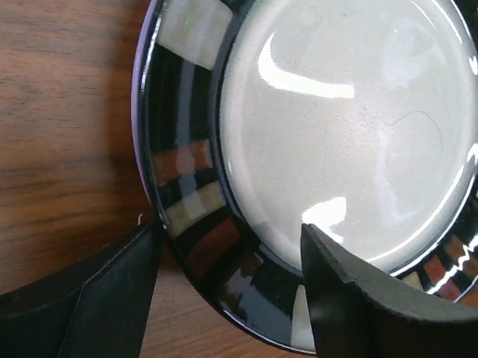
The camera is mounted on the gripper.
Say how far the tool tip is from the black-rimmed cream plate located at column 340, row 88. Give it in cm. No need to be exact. Looks like 9 centimetres.
